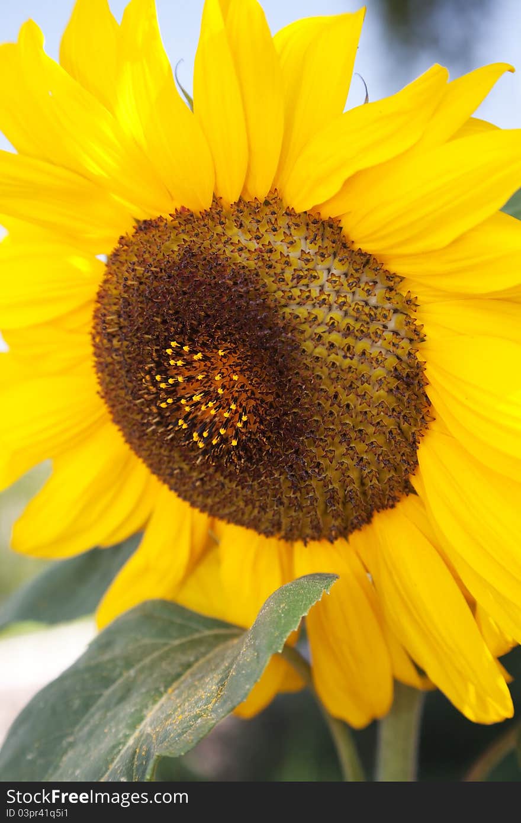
Input: What distance separates the yellow petal located at column 434, row 623 from the camera? A rough figure will do. Answer in a sentence.
Output: From the viewpoint of this photo, the yellow petal located at column 434, row 623 is 0.37m away.
Input: Report the point-to-point distance between the green stem located at column 331, row 723 and the surface at column 85, row 97. A rough figure will do. Answer in a sentence.
Output: Taking depth into account, the green stem located at column 331, row 723 and the surface at column 85, row 97 are 0.22m apart.
Input: Compute the depth of the surface at column 380, row 507 in camera coordinates. A rough figure will do. Answer in a sentence.
Output: Relative to the camera, the surface at column 380, row 507 sits at a depth of 0.38m.
Input: Distance from camera to the green stem located at column 331, row 723 minus distance to the surface at column 379, row 259: what is it? A rough figure will do. Answer in a sentence.
Output: Subtracting the depth of the surface at column 379, row 259 from that of the green stem located at column 331, row 723 gives 0.08m.
